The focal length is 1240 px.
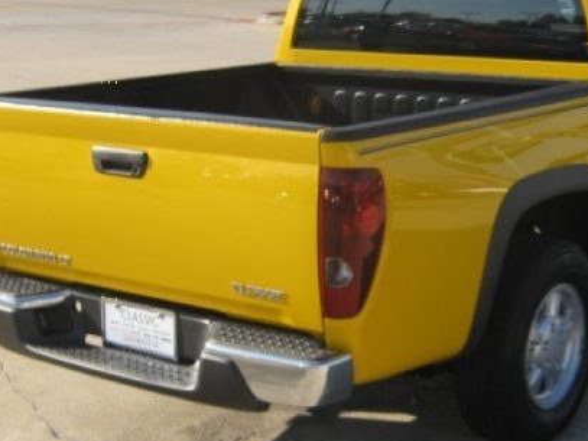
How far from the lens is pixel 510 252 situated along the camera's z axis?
446cm

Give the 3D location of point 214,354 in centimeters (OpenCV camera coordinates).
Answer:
(-24, 41, 383)

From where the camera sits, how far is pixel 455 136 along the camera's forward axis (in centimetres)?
400

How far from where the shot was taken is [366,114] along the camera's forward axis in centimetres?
571

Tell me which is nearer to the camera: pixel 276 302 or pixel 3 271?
pixel 276 302

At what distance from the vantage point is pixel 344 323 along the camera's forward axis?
3731mm

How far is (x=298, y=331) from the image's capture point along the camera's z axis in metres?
3.85

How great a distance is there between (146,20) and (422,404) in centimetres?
1782

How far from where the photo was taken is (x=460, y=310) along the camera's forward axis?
4067 mm

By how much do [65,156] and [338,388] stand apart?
4.14ft

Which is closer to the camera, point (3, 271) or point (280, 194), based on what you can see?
point (280, 194)

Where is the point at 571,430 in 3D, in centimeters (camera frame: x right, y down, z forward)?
(108, 82, 478)

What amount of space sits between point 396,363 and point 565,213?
1.35 m

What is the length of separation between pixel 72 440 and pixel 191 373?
1.02 m

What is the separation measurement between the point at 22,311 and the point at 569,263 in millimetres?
1946

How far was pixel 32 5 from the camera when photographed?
25.2 meters

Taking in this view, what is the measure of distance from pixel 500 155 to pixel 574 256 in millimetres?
593

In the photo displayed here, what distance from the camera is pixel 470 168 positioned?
4039mm

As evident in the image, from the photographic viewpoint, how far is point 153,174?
4016 mm

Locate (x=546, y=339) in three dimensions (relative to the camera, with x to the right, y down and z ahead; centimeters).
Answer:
(94, 44, 457)

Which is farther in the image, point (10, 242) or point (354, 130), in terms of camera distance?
point (10, 242)
